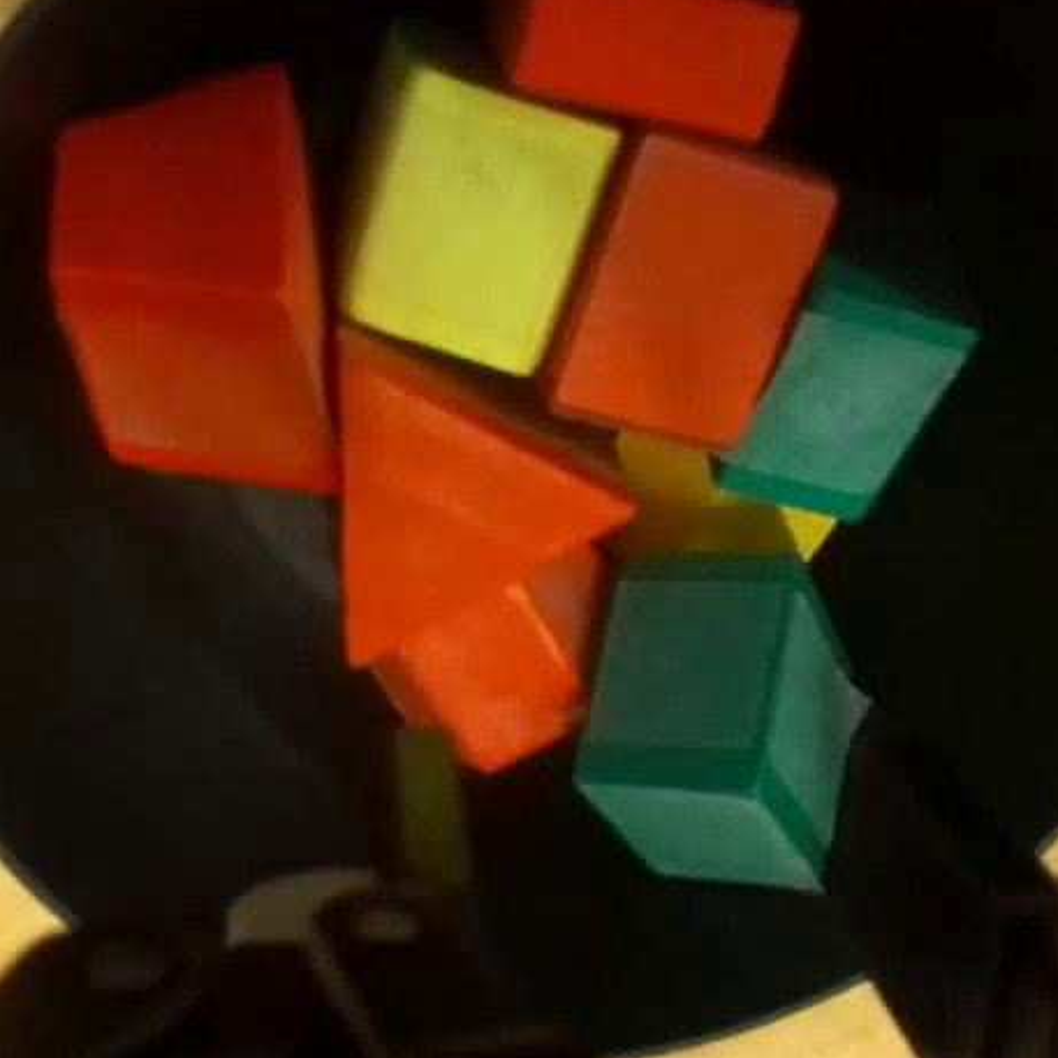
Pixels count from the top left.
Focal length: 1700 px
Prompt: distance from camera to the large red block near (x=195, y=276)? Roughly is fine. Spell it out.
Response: eight inches

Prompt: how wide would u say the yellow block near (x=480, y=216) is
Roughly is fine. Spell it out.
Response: one inch

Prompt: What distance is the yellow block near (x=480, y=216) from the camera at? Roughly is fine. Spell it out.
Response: eight inches

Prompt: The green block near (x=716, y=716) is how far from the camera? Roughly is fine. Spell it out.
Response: nine inches

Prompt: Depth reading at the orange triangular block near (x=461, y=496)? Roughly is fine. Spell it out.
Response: nine inches

